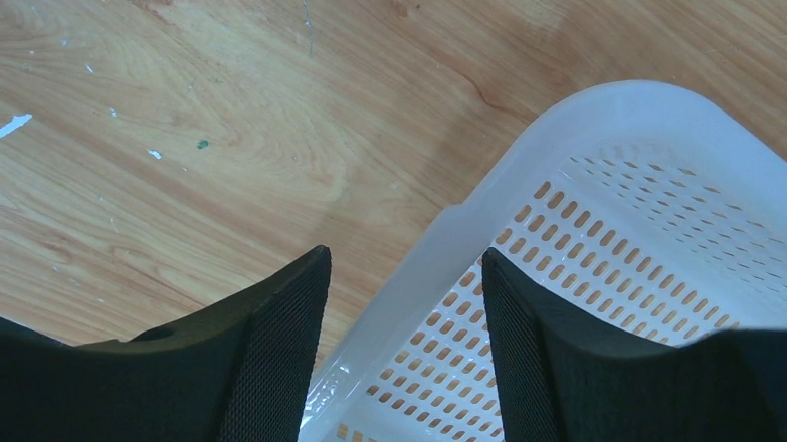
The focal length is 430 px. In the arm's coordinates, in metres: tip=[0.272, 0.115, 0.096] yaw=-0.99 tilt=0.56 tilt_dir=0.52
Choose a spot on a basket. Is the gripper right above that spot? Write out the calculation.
Basket: pixel (634, 143)
Going straight down, the gripper lands at: (405, 255)
Gap right in the picture ≈ 0.066 m
Gap up in the picture ≈ 0.042 m
Picture right, in the arm's axes = (cos(yaw), sin(yaw)) = (cos(-0.99), sin(-0.99)) = (0.549, -0.836)
Picture up, in the arm's axes = (-sin(yaw), cos(yaw)) = (0.836, 0.549)
Move = gap right × picture right + gap up × picture up = 0.066 × (0.549, -0.836) + 0.042 × (0.836, 0.549) = (0.071, -0.032) m
Target = tip + move = (0.272, 0.115) + (0.071, -0.032) = (0.343, 0.083) m
Length of the move = √(0.071² + (-0.032)²) = 0.078 m
Lined up (within 0.02 m)? 0.078 ≥ 0.02, so no
